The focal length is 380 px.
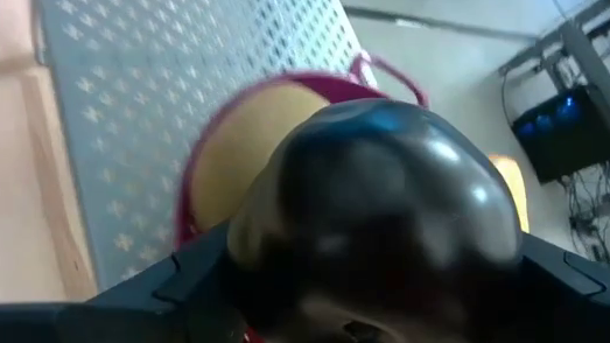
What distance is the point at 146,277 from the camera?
69 millimetres

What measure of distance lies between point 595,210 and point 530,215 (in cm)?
62.0

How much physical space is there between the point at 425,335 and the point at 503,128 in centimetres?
258.2

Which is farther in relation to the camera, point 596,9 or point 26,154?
point 596,9

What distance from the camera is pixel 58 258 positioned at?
10.82 inches

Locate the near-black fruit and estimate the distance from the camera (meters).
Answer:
[378, 233], 0.067 meters

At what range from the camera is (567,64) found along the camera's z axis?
2.47 metres

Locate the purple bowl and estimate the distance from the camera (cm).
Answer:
(209, 175), 12.3 cm

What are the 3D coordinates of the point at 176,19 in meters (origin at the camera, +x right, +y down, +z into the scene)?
(-0.078, -0.093, 0.233)

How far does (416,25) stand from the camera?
2.30 meters

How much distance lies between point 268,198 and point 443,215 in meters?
0.03

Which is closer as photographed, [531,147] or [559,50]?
[531,147]

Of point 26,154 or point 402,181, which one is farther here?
point 26,154

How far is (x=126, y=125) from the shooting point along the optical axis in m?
0.19

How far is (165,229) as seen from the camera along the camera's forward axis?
0.605 ft

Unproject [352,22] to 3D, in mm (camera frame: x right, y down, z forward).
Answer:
(256, -789, 1984)

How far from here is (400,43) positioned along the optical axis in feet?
6.99

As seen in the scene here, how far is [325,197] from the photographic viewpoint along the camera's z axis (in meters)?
0.07

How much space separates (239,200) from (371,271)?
60mm
